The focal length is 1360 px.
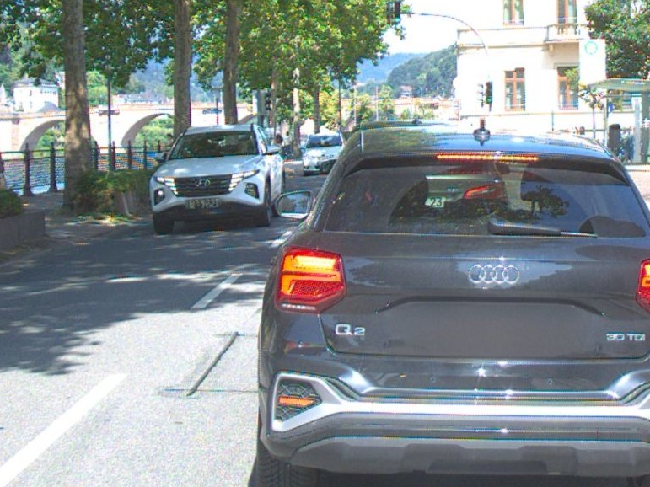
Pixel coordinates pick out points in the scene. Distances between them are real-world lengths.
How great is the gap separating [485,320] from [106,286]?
9.85m

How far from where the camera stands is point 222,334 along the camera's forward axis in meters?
10.2

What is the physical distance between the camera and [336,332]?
16.4 ft

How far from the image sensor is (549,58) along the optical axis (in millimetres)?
67611

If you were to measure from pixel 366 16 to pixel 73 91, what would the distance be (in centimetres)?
4612

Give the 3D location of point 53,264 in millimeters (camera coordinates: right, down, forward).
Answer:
(-3451, 236, 17878)

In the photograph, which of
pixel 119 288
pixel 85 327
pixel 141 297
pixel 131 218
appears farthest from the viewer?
pixel 131 218

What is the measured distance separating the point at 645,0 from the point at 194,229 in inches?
941

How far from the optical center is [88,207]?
27445 mm

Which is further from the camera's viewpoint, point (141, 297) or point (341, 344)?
point (141, 297)

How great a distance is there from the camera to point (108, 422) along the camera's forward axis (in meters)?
7.32

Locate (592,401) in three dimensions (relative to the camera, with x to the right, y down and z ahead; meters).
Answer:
(0.99, 0.56, 5.01)

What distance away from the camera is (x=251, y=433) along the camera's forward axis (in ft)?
16.3

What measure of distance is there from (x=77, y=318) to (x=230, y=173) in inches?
415

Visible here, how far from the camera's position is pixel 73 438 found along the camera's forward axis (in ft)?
23.0

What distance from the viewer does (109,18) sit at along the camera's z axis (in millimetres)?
44942

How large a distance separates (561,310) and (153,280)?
10.0 m

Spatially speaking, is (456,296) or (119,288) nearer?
(456,296)

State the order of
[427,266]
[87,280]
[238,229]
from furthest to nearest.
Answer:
[238,229]
[87,280]
[427,266]

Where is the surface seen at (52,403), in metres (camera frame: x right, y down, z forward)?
(-1.53, 0.85, 7.98)

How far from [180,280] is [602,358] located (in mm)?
9775

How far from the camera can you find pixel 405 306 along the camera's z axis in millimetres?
4751

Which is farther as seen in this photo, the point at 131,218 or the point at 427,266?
the point at 131,218
